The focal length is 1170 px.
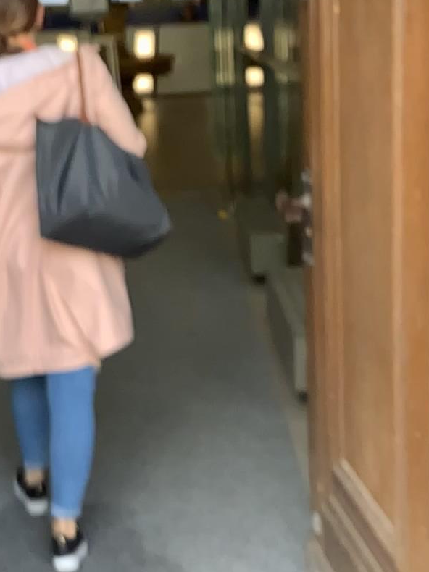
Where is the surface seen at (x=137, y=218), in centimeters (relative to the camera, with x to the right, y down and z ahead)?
(-19, -17, 288)

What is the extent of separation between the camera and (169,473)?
12.6ft

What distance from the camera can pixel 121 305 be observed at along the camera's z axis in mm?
3068

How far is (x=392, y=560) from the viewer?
2.21 metres

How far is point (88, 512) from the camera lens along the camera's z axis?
11.7 ft

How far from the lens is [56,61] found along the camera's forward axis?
120 inches

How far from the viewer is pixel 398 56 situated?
6.33 ft

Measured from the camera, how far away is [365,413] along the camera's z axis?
2.33 metres

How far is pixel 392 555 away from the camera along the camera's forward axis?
7.23 feet

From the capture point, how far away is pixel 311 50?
2.54 metres
